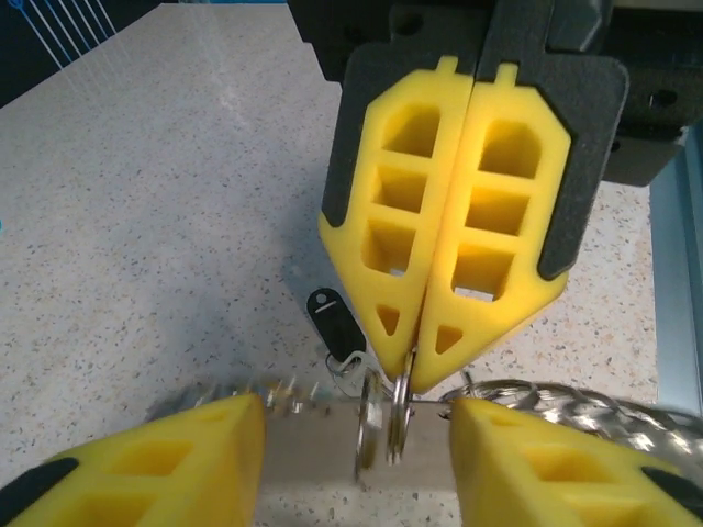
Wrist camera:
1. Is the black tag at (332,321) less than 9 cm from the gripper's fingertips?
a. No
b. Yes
a
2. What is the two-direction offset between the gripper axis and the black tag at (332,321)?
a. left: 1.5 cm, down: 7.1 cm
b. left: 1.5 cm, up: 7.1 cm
a
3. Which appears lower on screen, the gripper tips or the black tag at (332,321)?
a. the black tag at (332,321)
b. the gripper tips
b
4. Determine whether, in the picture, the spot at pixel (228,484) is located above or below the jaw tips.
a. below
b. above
a
